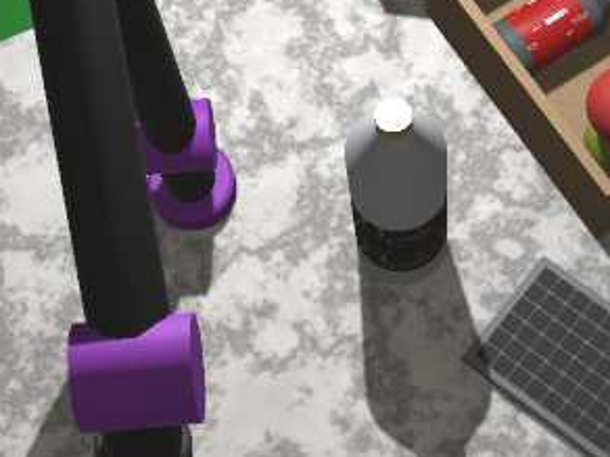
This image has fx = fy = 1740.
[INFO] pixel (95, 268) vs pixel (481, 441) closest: Pixel (95, 268)
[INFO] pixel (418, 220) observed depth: 1.5 meters
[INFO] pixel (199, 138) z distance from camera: 1.6 meters
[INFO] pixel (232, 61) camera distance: 1.8 meters
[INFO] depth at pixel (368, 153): 1.4 meters
